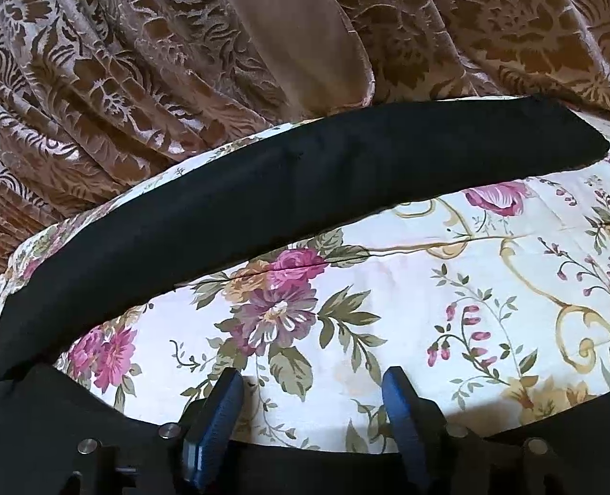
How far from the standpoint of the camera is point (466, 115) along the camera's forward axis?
0.226m

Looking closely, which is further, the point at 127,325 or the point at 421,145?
the point at 421,145

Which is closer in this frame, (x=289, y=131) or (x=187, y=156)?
(x=289, y=131)

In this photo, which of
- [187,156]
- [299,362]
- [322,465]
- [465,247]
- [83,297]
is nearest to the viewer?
[322,465]

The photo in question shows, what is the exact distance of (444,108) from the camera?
0.242m

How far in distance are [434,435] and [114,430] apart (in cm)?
14.3

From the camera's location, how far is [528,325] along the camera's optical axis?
0.322 ft

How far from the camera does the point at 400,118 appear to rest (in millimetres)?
234

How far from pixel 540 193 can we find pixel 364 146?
0.440 ft

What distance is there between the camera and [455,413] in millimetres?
84

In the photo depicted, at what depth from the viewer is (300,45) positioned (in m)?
0.272

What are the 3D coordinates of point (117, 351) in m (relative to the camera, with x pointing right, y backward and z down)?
(-0.114, -0.144, 0.058)

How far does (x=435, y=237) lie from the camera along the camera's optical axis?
152mm

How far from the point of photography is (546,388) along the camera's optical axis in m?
0.076

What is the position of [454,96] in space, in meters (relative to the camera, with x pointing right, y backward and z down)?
(0.212, -0.351, -0.230)

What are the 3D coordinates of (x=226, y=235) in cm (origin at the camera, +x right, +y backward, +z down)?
(-4.7, -17.1, -0.8)

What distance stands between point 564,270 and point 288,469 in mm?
163

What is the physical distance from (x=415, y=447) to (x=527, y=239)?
13.3 centimetres

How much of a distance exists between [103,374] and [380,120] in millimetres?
279

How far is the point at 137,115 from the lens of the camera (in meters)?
0.363

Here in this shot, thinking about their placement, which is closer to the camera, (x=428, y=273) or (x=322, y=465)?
(x=322, y=465)

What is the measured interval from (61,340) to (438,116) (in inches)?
14.26

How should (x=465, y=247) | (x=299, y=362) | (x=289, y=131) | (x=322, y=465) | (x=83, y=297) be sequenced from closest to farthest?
(x=322, y=465) < (x=299, y=362) < (x=465, y=247) < (x=83, y=297) < (x=289, y=131)
